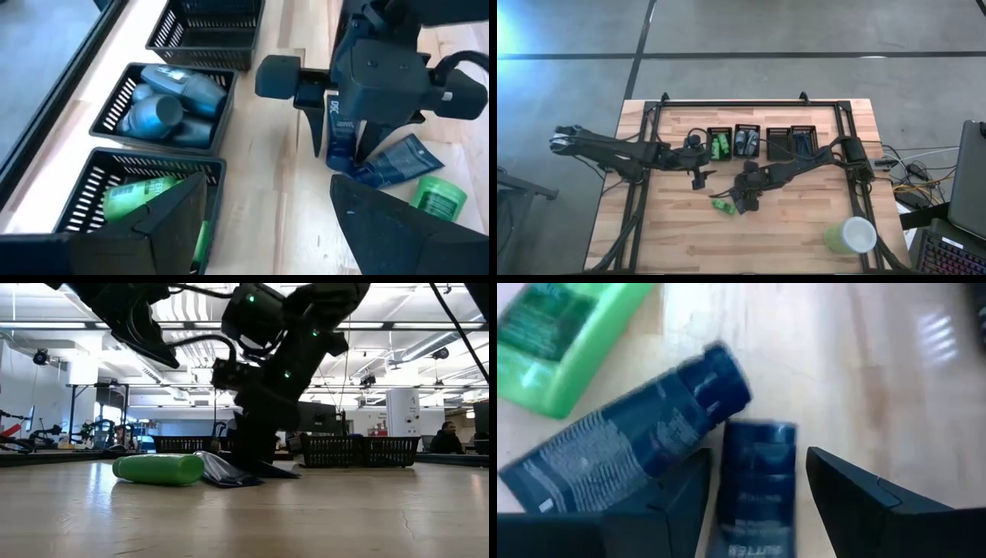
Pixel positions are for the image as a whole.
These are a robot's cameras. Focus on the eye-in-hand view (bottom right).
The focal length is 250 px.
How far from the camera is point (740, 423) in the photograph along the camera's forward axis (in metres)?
0.095

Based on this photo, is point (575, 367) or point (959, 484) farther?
point (959, 484)

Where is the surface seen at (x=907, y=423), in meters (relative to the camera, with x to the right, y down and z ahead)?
(0.082, 0.002, 0.122)

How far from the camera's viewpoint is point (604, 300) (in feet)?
0.309

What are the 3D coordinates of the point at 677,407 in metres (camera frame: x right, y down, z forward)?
(-0.023, -0.004, 0.091)

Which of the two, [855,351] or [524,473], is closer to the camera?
[524,473]

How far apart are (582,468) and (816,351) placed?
116mm

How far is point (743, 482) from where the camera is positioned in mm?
87

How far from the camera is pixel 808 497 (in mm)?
111

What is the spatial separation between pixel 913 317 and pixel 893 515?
124 millimetres

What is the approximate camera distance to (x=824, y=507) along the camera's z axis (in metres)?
0.089

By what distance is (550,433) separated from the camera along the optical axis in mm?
107

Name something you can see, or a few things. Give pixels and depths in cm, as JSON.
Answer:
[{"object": "bright green bottle", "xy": [558, 336], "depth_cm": 8.8}]

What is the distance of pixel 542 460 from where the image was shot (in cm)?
9.6

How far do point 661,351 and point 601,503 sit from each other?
0.070 meters

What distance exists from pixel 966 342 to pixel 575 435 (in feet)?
0.639

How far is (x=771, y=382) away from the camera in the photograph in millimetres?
120
